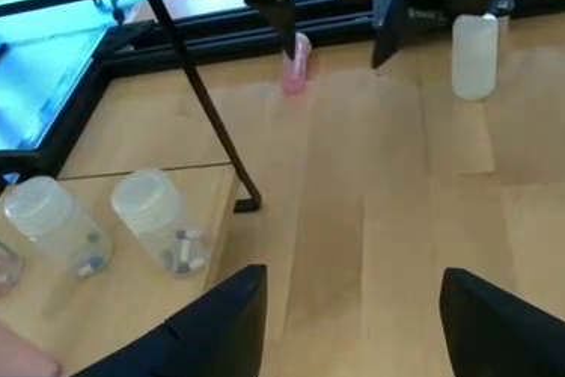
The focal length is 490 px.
Operator: Which side should the white bottle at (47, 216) be moved toward, right or left in this photo, to come in line with the gripper?
Robot: Right
Operator: Is advancing the gripper 20 centimetres enough to take its fingertips past the white bottle? Return a boolean.
Robot: True
